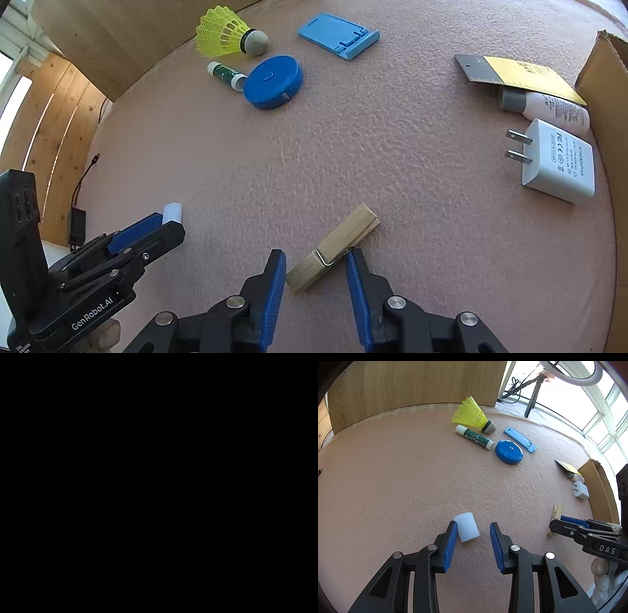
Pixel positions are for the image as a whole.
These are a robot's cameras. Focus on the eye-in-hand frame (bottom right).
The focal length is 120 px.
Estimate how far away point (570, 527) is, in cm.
11.0
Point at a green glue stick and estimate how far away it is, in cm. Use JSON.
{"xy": [474, 437], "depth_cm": 18.1}
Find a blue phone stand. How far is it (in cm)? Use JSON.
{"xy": [520, 439], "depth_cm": 22.2}
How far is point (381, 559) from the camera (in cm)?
9.1
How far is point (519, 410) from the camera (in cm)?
32.8
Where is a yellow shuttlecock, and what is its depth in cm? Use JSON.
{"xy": [473, 415], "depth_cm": 17.7}
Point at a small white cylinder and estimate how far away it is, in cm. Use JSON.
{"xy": [466, 527], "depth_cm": 12.2}
